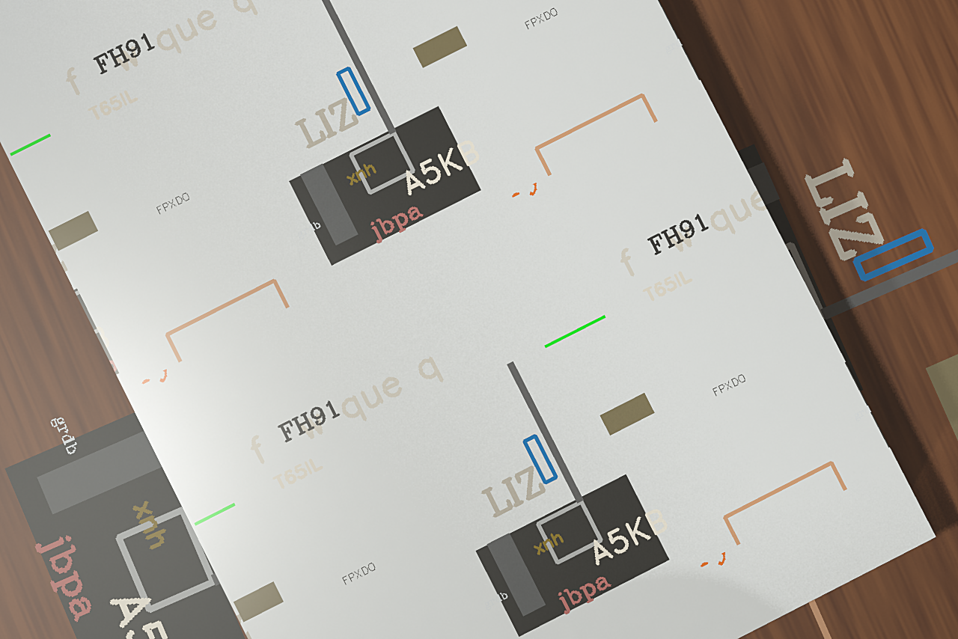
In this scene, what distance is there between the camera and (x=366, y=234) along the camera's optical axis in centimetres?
43.3

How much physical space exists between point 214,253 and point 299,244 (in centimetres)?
2.1

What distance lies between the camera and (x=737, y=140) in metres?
0.47

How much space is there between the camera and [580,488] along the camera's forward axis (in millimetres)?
431

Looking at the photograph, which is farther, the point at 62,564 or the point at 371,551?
the point at 62,564

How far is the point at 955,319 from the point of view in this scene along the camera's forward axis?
467 millimetres

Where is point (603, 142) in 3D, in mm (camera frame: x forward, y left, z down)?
(435, -31, -44)

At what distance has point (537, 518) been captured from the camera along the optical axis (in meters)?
0.43

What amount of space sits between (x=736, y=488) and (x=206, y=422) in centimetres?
13.1

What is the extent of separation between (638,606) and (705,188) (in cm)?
10.4

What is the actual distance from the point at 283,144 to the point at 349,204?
0.02 meters

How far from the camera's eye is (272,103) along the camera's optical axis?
0.43 m

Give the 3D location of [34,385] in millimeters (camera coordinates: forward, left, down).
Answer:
(464, 117, 17)

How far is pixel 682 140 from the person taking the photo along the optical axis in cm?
43.5

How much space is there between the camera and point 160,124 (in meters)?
0.43

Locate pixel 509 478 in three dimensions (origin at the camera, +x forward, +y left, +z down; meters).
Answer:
(0.431, -0.007, 0.039)

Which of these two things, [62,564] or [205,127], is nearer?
[205,127]

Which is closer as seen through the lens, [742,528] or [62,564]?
[742,528]

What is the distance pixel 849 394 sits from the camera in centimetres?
43.2

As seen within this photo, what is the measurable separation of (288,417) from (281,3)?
0.335 ft

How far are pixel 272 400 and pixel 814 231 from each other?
0.15m
